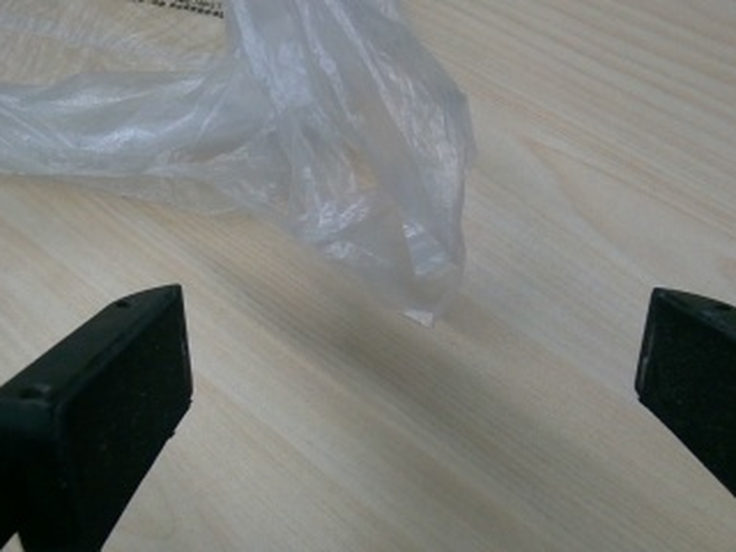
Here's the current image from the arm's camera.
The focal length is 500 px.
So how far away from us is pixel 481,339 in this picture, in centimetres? Approximately 18 cm
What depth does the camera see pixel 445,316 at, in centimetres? Approximately 19 cm
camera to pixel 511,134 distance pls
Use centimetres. Approximately 20 cm
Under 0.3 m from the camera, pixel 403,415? Yes
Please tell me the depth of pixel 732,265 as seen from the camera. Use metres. Approximately 0.18 m
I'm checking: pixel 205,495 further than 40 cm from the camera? No
